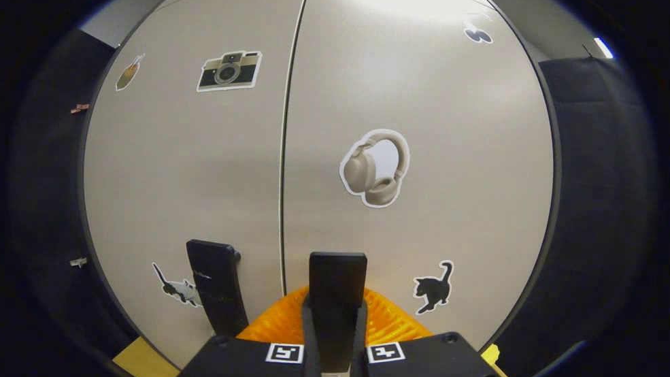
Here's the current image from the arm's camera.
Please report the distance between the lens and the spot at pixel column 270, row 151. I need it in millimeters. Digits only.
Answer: 125
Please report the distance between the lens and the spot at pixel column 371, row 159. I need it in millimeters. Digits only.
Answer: 127
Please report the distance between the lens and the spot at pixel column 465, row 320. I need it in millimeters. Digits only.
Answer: 141
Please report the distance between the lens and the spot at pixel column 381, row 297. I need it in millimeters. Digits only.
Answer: 117
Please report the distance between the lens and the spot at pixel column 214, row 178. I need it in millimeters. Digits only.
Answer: 125
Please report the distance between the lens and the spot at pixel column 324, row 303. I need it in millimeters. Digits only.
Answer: 101
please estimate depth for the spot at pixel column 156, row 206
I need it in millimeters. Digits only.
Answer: 124
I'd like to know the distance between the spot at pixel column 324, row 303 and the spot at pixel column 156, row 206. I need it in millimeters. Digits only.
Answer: 142
